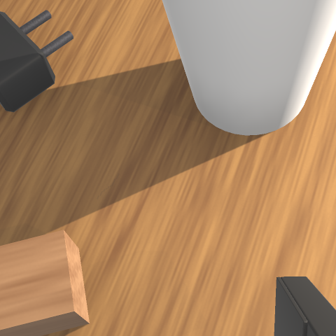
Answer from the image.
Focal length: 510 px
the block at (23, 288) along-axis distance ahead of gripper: 2.9 cm
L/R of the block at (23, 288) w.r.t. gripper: Left
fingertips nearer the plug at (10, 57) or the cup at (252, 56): The cup
